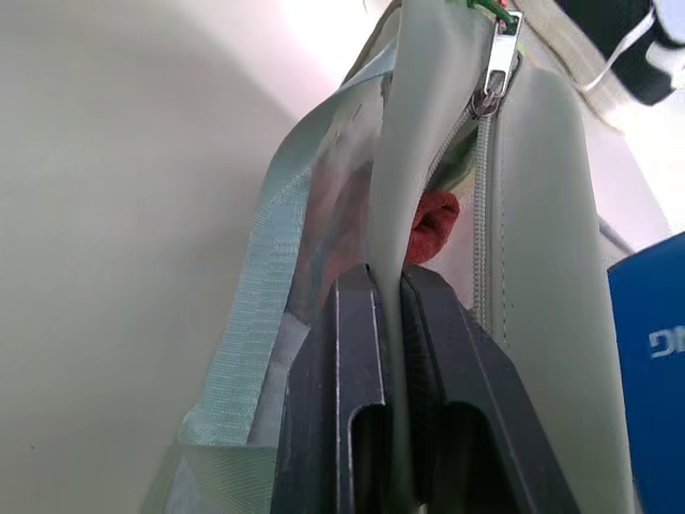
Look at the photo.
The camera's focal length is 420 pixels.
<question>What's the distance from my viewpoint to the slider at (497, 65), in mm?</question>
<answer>118 mm</answer>
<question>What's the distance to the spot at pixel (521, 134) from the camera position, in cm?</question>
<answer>11.2 cm</answer>
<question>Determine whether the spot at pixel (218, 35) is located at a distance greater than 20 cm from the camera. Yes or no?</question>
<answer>Yes</answer>
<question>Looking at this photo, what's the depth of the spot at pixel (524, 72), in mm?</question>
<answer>123 mm</answer>
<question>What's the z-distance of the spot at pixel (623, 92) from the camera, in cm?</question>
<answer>50.3 cm</answer>
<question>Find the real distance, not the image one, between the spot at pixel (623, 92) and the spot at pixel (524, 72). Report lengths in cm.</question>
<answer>49.8 cm</answer>
